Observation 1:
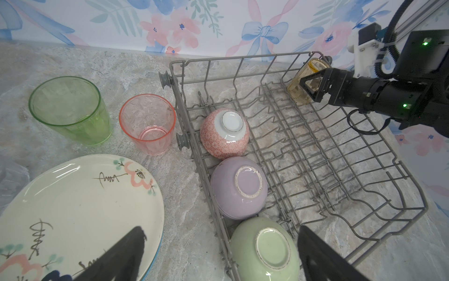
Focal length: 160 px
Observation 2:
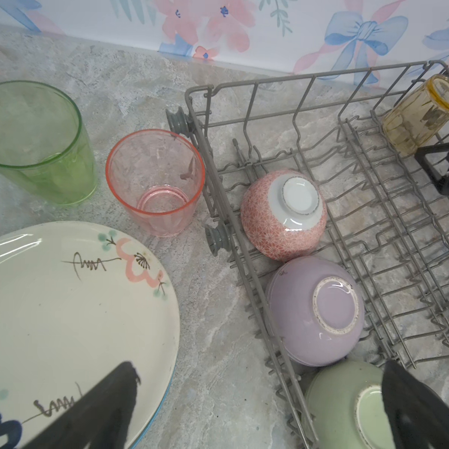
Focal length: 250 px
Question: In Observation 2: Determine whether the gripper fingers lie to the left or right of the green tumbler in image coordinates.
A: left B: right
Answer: B

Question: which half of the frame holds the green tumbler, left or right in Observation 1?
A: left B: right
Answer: A

